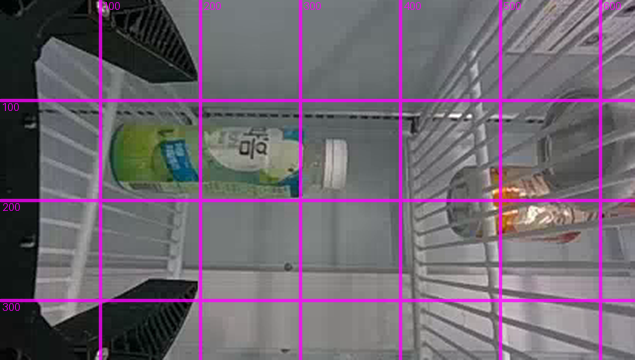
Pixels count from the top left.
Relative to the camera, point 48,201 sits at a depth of 15.3 inches.
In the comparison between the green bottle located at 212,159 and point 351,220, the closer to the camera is the green bottle located at 212,159.
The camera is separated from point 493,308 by 8.7 inches.
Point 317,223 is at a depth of 16.8 inches.
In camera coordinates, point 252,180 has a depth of 9.9 inches.
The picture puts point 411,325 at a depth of 14.9 inches.
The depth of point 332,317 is 15.0 inches.
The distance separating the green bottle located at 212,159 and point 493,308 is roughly 8.6 inches.
